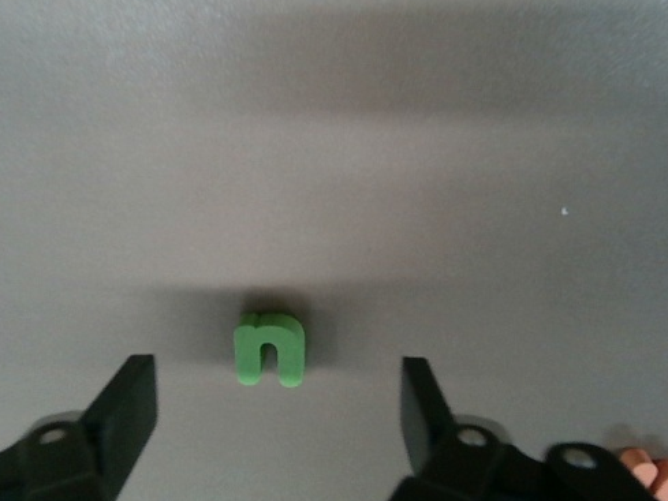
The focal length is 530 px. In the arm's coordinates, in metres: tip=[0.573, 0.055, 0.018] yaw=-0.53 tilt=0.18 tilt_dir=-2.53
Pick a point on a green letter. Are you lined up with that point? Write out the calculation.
Green letter: pixel (258, 332)
Going straight down, the gripper lands at: (283, 366)
Gap right in the image ≈ -0.008 m
Gap up in the image ≈ 0.014 m
Image right, in the arm's axes = (cos(yaw), sin(yaw)) = (cos(-0.53), sin(-0.53)) = (0.863, -0.506)
Image up, in the arm's axes = (-sin(yaw), cos(yaw)) = (0.506, 0.863)
Move = gap right × image right + gap up × image up = -0.008 × (0.863, -0.506) + 0.014 × (0.506, 0.863) = (0.000, 0.016) m
New position = tip + move = (0.573, 0.055) + (0.000, 0.016) = (0.573, 0.071) m
Length of the move = √(0.000² + 0.016²) = 0.016 m
Lined up (within 0.02 m)? 0.016 < 0.02, so yes
